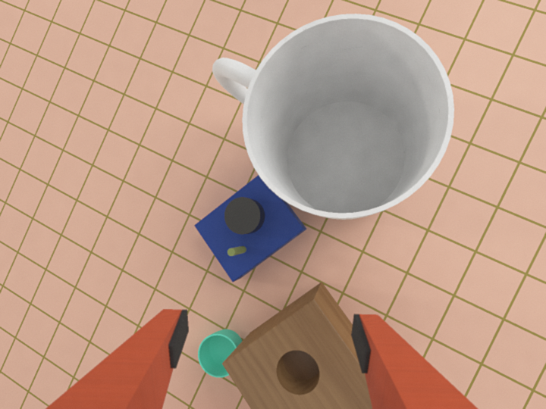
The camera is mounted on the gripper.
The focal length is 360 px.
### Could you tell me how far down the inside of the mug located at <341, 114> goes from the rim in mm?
104

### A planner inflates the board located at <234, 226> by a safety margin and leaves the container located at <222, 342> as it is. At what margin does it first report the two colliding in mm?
38

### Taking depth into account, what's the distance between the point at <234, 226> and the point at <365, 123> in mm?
119

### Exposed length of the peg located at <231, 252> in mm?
26

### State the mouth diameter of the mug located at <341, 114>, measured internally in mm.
87

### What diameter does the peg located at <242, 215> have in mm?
25

